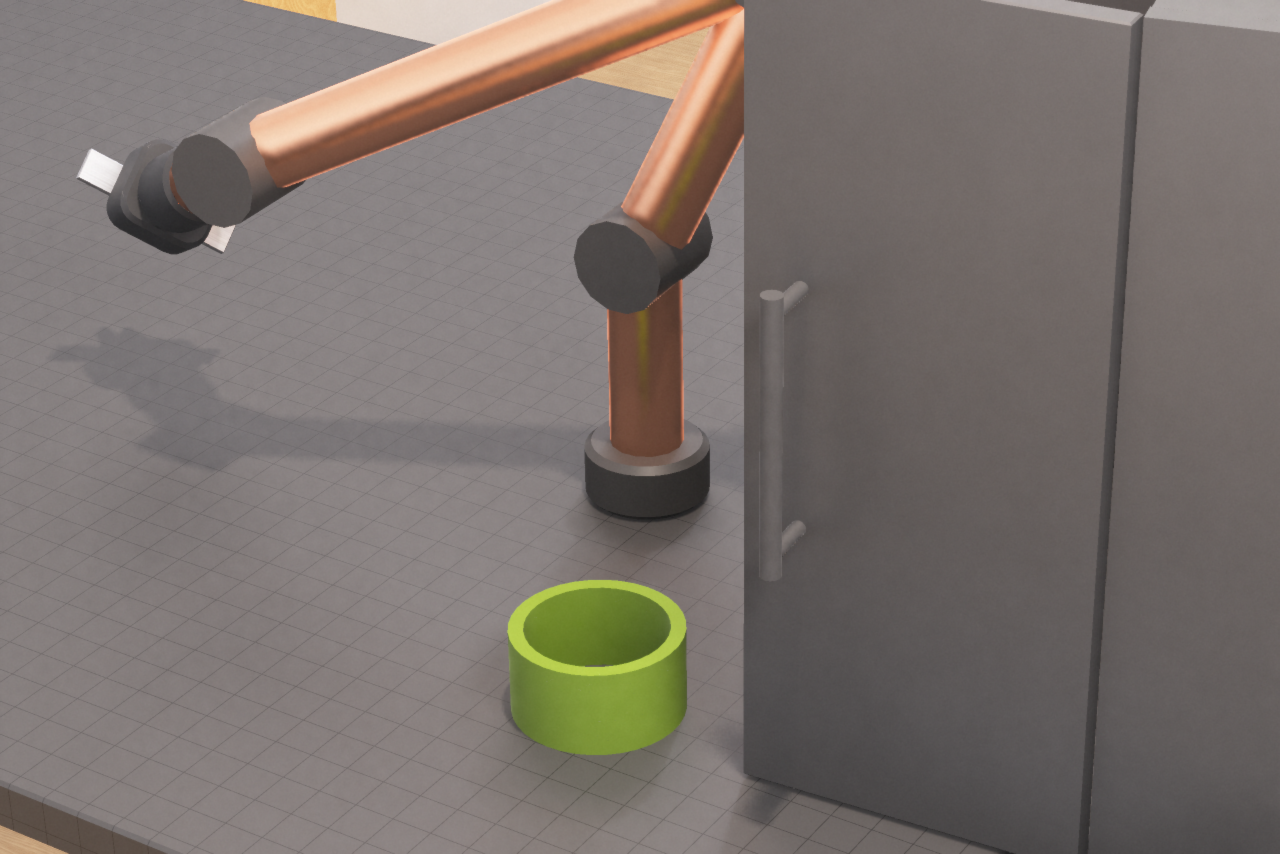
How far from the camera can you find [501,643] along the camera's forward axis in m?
1.657

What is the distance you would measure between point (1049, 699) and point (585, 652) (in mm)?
298

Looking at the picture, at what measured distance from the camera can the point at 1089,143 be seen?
1295 mm

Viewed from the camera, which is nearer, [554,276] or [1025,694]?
[1025,694]

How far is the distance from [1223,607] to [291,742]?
489 millimetres

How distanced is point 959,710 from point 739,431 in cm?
43.2

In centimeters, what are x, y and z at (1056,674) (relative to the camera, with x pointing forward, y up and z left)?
(142.3, -11.4, -19.2)

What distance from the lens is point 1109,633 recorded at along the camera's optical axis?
4.622ft

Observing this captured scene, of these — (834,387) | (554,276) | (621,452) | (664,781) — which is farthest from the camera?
(554,276)

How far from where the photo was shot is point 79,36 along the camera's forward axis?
2449mm

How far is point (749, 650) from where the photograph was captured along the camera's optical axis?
1.506 meters

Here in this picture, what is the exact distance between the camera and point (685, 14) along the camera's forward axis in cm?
159.9

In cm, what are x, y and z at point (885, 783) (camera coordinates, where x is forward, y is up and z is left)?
(150.1, -17.4, -12.0)

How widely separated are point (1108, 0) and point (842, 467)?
15.54 inches

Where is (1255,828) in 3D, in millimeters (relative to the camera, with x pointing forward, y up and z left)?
(1430, -186, -286)

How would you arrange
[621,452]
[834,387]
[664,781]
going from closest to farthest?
[834,387], [664,781], [621,452]

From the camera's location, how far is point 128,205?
1.818 meters

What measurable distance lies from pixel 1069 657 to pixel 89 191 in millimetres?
1007

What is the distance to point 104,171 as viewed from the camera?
1.849 m

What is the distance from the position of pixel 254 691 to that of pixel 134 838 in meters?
0.134

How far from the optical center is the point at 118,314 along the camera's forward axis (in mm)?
2013

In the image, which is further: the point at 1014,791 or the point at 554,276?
the point at 554,276

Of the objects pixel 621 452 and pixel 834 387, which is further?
pixel 621 452
